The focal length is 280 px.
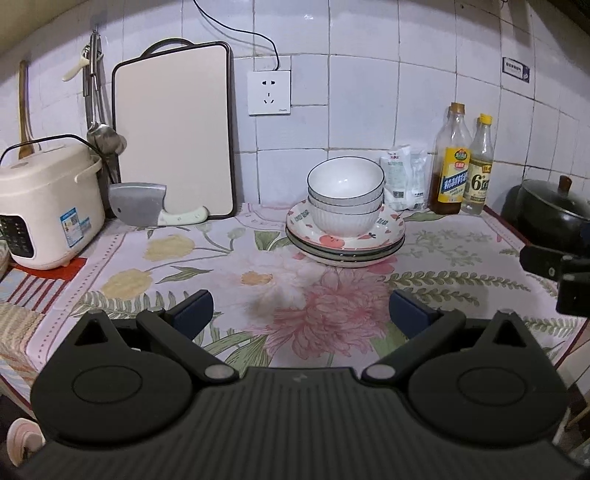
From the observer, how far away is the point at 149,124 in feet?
1.60

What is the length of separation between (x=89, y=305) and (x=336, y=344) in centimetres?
36.8

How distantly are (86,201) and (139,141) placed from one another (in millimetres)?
170

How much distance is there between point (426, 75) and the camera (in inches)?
19.35

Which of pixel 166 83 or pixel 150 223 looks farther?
pixel 150 223

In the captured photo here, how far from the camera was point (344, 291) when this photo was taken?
374 millimetres

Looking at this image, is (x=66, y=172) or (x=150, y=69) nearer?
(x=66, y=172)

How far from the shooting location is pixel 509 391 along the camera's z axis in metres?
0.04

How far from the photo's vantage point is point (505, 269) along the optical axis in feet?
1.28

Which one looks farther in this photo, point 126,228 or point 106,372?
point 126,228

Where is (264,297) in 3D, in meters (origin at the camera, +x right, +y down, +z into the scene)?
(-0.046, 0.093, 0.366)

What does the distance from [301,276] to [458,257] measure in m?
0.28

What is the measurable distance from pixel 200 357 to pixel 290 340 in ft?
0.83

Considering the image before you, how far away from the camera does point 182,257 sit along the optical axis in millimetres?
440

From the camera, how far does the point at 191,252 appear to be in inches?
17.80

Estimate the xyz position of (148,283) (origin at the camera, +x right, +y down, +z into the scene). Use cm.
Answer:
(-23.2, 8.5, 38.1)

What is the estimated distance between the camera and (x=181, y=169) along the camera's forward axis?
1.732 feet

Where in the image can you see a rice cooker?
(44, 207)
